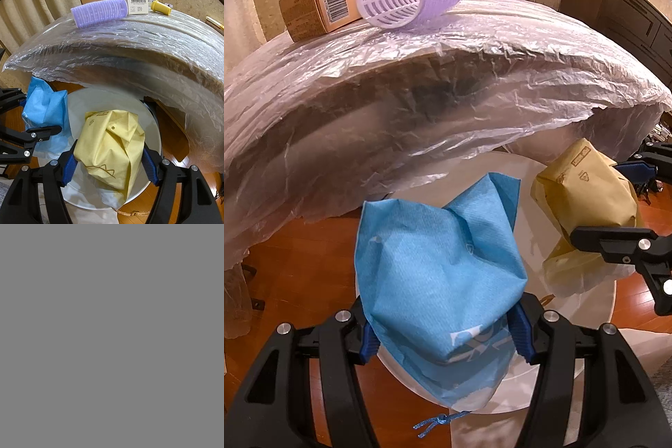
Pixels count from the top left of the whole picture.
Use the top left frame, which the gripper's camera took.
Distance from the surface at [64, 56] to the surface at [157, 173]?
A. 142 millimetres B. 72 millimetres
A
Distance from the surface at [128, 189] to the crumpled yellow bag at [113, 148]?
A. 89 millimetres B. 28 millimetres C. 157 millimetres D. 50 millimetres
D
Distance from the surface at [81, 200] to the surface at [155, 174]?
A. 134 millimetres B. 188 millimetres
B
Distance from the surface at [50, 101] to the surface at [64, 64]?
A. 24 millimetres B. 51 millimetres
B
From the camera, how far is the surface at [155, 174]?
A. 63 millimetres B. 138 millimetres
A
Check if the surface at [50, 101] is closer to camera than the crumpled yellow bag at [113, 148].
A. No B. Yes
A
